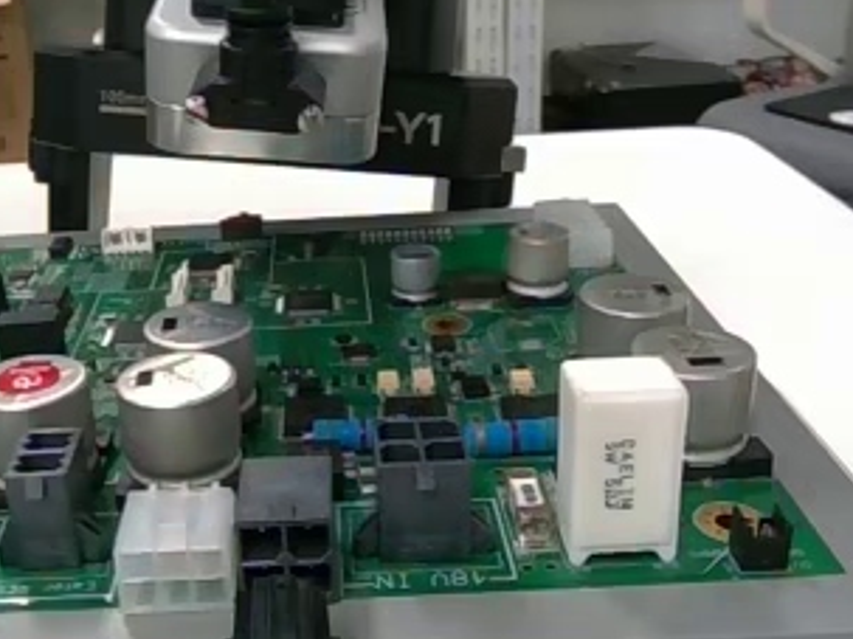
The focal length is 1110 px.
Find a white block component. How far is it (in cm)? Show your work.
Position in the image: (617, 471)
Edges: (622, 358), (622, 550)
Span in the image = 550 - 358 = 192 px
Actual span ≈ 2.5 cm
Distance = focal length * actual span / span in the image = 1110 * 2.5 / 192 = 14.5 cm
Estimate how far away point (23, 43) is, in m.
2.50
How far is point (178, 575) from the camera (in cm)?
13.9
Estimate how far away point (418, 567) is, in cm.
14.6
